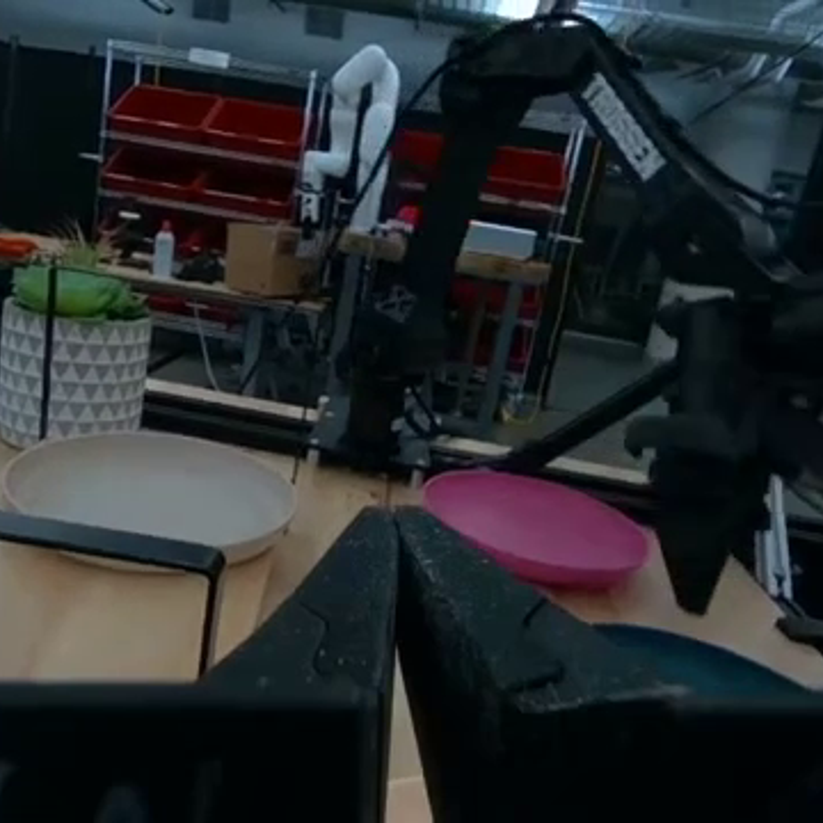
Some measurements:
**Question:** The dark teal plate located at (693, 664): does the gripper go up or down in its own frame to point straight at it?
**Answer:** Down

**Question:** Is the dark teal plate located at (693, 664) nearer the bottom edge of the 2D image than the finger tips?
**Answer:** Yes

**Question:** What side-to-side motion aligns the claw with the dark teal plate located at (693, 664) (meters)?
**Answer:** Right by 0.217 meters

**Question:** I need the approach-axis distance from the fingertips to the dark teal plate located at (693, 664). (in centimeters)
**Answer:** 29.3 centimeters

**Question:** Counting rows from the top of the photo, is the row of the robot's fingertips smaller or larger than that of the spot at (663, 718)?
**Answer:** Smaller

